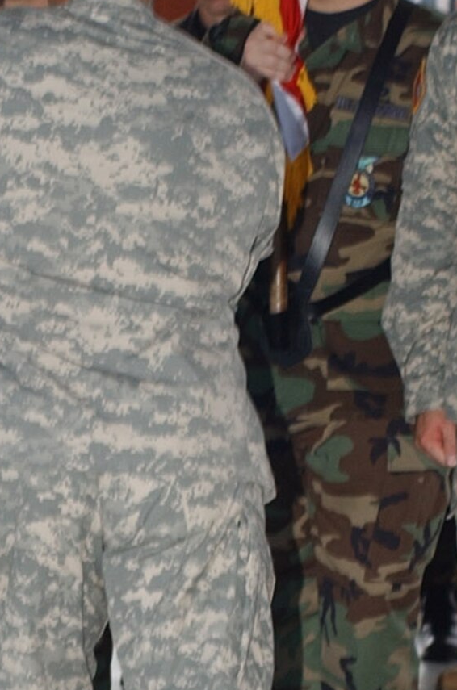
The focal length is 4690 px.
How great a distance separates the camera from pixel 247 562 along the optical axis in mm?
7330

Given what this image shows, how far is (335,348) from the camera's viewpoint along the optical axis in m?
9.93

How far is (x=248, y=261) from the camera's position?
7358 mm

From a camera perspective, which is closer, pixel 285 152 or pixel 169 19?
pixel 285 152

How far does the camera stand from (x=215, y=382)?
7293mm

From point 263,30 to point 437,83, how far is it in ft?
2.49

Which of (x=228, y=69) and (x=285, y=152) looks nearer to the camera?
(x=228, y=69)

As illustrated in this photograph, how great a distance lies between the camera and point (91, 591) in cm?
733

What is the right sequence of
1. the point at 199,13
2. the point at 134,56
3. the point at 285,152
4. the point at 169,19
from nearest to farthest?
1. the point at 134,56
2. the point at 285,152
3. the point at 199,13
4. the point at 169,19

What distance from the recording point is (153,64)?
716cm

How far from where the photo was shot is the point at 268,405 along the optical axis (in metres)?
10.1

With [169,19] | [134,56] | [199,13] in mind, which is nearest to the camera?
[134,56]

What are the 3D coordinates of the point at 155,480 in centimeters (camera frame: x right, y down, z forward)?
(-11, 21, 715)

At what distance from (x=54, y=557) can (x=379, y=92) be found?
2793 mm

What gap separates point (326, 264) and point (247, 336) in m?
0.33

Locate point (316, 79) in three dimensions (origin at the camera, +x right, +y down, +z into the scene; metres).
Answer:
(0.19, -0.56, 9.94)

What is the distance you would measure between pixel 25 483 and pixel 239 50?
2906mm

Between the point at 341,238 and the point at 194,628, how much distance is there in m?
2.75

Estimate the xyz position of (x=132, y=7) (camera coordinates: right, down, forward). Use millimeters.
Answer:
(-148, -522, 7267)

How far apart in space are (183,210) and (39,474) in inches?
18.1

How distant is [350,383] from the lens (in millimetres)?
9905

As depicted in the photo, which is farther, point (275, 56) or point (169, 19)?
point (169, 19)

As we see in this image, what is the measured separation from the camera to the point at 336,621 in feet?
32.6
